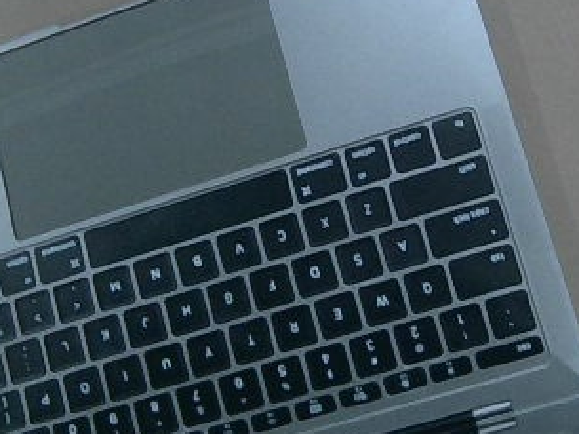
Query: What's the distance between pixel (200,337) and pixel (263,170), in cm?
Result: 7.4
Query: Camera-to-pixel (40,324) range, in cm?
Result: 39.5
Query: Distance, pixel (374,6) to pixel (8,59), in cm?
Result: 16.8
